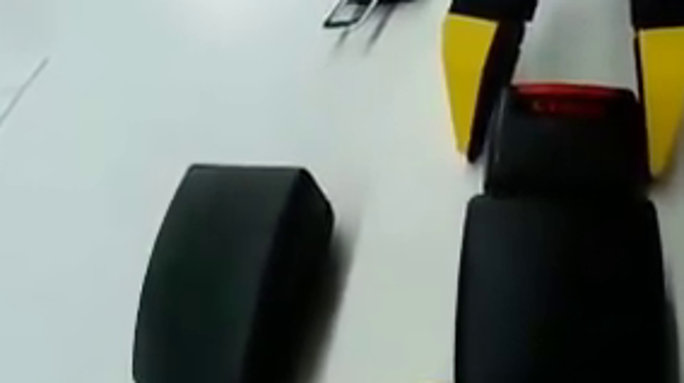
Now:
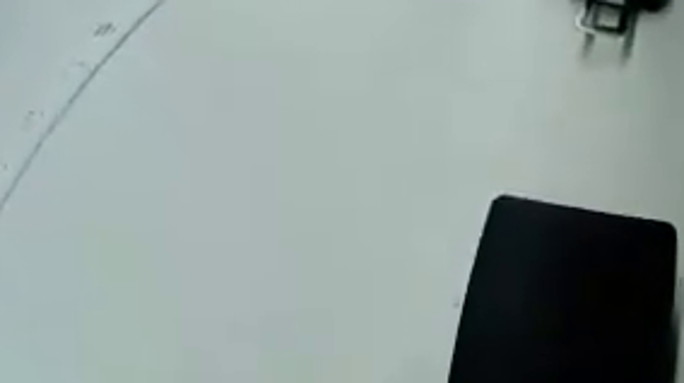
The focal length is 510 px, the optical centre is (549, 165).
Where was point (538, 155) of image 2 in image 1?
[277, 134]
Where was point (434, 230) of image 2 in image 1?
hidden
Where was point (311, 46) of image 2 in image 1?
[143, 77]
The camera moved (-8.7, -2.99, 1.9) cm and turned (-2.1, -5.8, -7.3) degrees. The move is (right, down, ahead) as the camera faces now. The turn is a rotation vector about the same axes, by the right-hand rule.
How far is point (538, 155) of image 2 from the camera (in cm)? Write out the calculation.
In image 1: (277, 134)
Lens distortion: too large to triangulate
Depth by eye ≈ 18.3 cm
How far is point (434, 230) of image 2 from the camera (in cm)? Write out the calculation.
In image 1: hidden, so can't triangulate
Depth by eye ≈ 16.2 cm
